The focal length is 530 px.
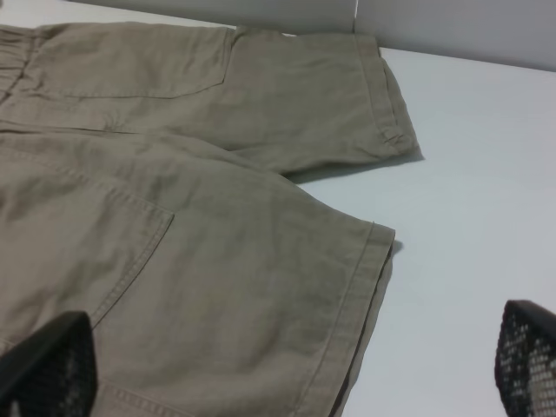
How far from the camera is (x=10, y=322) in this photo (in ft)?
1.35

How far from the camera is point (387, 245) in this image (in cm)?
44.6

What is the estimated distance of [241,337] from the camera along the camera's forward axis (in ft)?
1.30

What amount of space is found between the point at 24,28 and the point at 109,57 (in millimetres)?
135

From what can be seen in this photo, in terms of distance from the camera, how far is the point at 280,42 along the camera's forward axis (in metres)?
0.65

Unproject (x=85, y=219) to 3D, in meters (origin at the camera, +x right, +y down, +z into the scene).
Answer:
(-0.172, 0.009, 0.470)

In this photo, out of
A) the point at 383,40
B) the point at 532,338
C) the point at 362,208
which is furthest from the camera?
the point at 383,40

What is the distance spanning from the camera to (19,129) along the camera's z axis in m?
0.55

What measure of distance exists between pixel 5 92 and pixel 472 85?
20.34 inches

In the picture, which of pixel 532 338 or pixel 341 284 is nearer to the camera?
pixel 532 338

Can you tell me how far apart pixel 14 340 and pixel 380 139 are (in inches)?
14.45

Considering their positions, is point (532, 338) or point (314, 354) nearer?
point (532, 338)

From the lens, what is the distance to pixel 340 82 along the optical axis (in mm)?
592

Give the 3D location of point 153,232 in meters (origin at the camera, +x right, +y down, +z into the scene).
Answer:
(-0.110, 0.020, 0.459)

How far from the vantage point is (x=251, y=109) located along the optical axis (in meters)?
0.56

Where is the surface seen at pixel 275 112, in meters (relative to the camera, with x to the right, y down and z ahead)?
(-0.005, -0.102, 0.559)

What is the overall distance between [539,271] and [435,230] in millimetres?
87

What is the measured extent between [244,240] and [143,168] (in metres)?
0.13

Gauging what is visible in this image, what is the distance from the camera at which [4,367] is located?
0.283 feet

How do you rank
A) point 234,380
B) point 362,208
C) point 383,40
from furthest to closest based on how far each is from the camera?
point 383,40, point 362,208, point 234,380

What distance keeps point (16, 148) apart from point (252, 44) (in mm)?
290

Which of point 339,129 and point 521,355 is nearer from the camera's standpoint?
point 521,355

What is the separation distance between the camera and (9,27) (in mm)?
668
